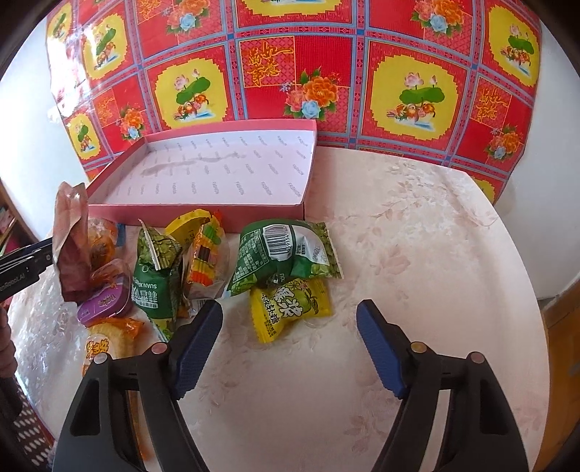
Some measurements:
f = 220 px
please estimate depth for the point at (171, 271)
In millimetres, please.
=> It's 110 millimeters away.
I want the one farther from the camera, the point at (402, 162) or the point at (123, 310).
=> My answer is the point at (402, 162).
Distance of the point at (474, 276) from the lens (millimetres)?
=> It's roughly 128 millimeters from the lens.
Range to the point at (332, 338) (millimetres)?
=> 115 millimeters, roughly.
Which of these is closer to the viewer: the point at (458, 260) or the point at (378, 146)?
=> Going with the point at (458, 260).
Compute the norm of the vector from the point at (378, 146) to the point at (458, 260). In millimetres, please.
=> Approximately 187 millimeters.
